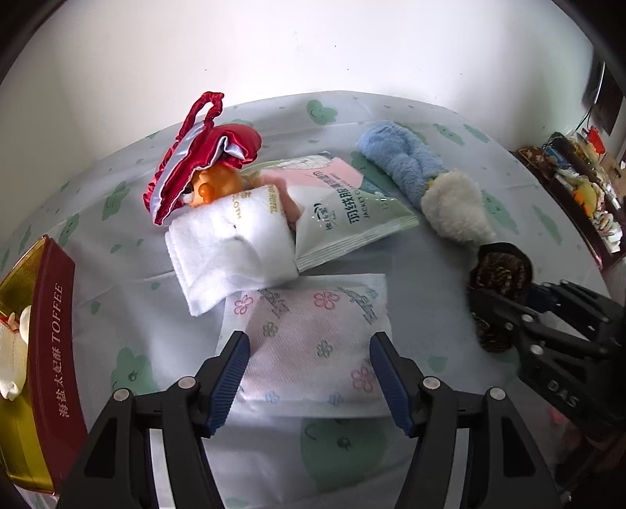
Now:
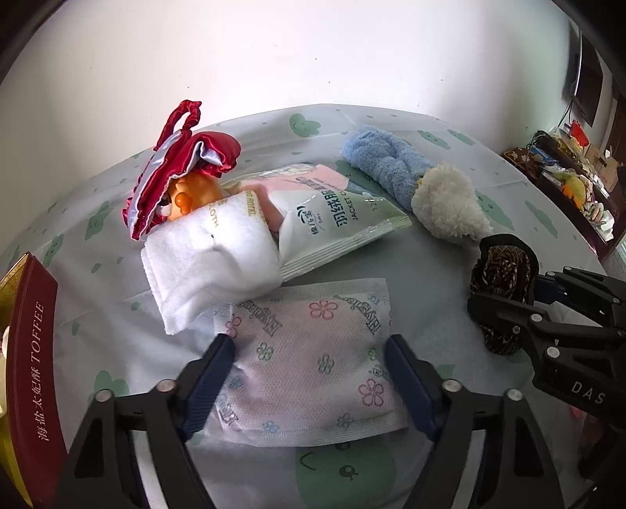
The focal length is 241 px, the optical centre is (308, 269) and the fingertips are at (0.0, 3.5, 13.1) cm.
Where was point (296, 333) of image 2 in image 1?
[300, 318]
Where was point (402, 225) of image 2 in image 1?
[409, 225]
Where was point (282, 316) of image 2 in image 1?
[289, 302]
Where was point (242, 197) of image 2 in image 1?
[265, 192]
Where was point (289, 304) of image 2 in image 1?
[297, 292]
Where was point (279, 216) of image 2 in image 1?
[296, 210]
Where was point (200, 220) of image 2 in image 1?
[224, 210]
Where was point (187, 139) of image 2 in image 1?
[209, 131]
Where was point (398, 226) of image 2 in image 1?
[405, 226]
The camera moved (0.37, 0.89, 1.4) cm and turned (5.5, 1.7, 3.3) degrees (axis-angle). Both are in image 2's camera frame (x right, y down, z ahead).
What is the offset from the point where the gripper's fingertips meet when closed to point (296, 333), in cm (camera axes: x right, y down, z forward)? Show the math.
In image 1: (300, 318)
Lens distortion: too large to triangulate
Estimated depth ≈ 11.0 cm
Right of the camera = (x − centre x) × depth / focal length = (296 − 308) × 11.0 / 241 = -0.5 cm
Down from the camera = (y − centre y) × depth / focal length = (333 − 269) × 11.0 / 241 = 2.9 cm
From the fingertips = (right, down, depth) − fingertips = (-0.5, 2.9, 11.0) − (0.0, 3.5, 13.1) = (-0.5, -0.6, -2.1) cm
Between the fingers? maybe
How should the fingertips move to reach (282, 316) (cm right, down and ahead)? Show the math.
In image 1: (289, 302)
Lens distortion: small
Without the rotation = (289, 302) rotated by (-5.5, -1.7, -3.3) degrees = (284, 327)
Disparity in y = 327 − 316 = 11 px
Pixels from centre = 327 − 269 = 58 px
Depth = (focal length × move down − pixels from centre × move ahead) / disparity = (241 × 0.89 − 58 × 1.4) / 11 = (214.49 − 81.2) / 11 = 133.29 / 11 = 12.1 cm
Right of the camera = (x − centre x) × depth / focal length = (282 − 308) × 12.1 / 241 = -1.3 cm
Down from the camera = (y − centre y) × depth / focal length = (316 − 269) × 12.1 / 241 = 2.4 cm
From the fingertips = (right, down, depth) − fingertips = (-1.3, 2.4, 12.1) − (0.0, 3.5, 13.1) = (-1.3, -1.1, -1.0) cm
Between the fingers? maybe
